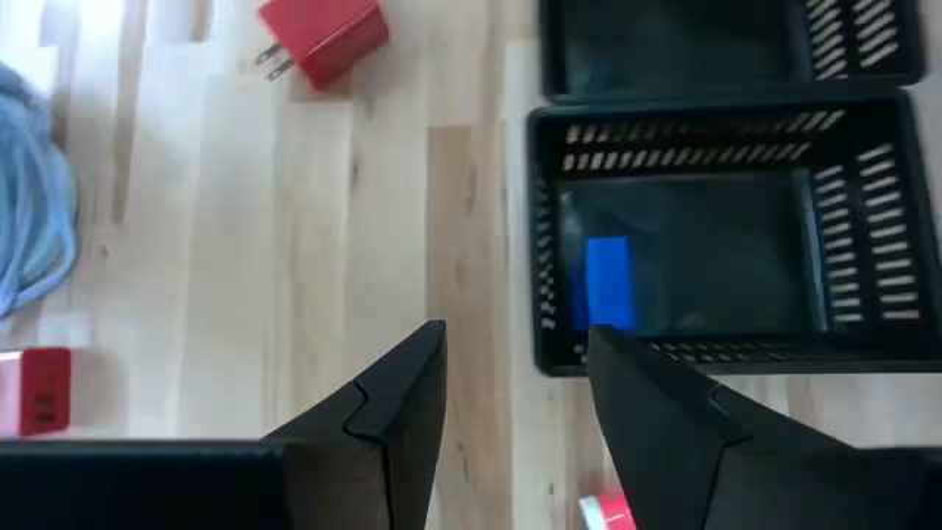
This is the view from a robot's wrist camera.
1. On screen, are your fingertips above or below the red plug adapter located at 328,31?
below
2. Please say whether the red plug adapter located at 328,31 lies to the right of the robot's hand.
no
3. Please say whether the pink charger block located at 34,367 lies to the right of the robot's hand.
no
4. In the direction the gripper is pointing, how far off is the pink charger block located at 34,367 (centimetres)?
11.8 centimetres
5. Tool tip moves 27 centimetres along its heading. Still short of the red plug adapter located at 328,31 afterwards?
no
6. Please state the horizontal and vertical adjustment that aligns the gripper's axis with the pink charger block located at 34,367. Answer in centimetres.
24.2 centimetres left / 7.8 centimetres down
